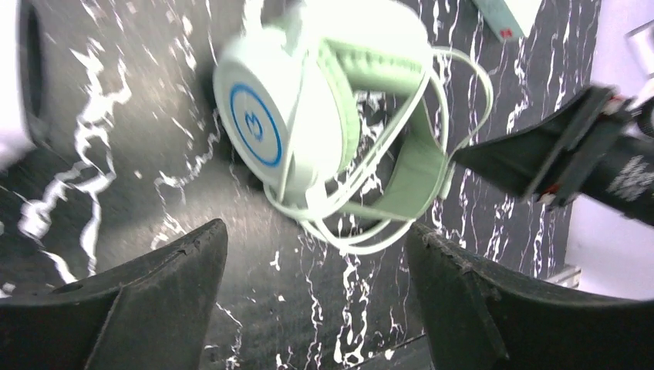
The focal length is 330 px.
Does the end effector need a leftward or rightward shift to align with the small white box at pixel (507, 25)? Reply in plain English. It's right for the small white box at pixel (507, 25).
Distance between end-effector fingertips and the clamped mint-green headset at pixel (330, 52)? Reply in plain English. Looks like 92 mm.
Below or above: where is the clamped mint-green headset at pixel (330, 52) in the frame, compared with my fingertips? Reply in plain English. In the frame, the clamped mint-green headset at pixel (330, 52) is above the fingertips.
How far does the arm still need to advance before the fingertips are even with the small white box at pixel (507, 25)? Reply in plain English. The small white box at pixel (507, 25) is 306 mm ahead.
